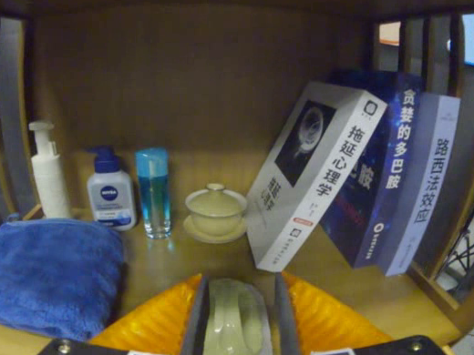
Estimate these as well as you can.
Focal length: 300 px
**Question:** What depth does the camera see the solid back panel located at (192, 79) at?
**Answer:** about 15.9 in

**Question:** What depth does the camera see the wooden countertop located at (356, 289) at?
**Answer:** about 11.8 in

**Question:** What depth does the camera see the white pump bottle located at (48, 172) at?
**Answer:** about 13.6 in

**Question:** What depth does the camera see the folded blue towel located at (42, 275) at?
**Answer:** about 8.2 in

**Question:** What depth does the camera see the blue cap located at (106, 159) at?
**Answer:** about 14.2 in

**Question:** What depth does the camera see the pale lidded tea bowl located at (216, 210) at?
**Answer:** about 14.3 in

